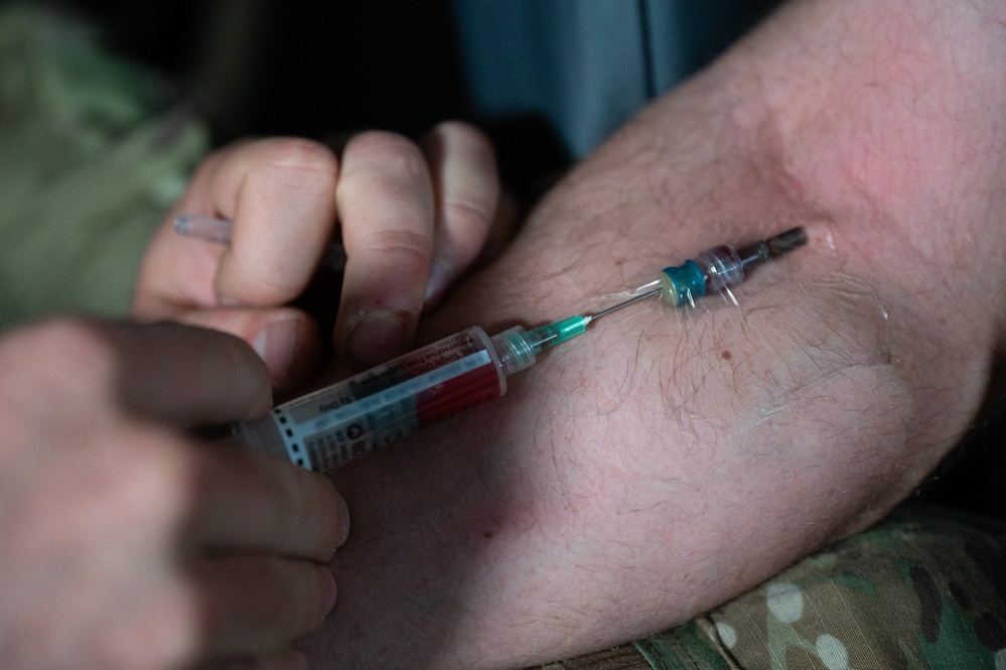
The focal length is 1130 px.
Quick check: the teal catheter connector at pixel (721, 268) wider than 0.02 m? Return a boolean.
False
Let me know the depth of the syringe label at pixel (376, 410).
About 22.4 cm.
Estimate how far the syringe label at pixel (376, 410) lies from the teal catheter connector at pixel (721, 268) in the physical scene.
About 8.3 cm.
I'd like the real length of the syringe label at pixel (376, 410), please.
About 4.4 cm.
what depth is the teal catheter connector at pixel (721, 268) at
About 24.9 cm.
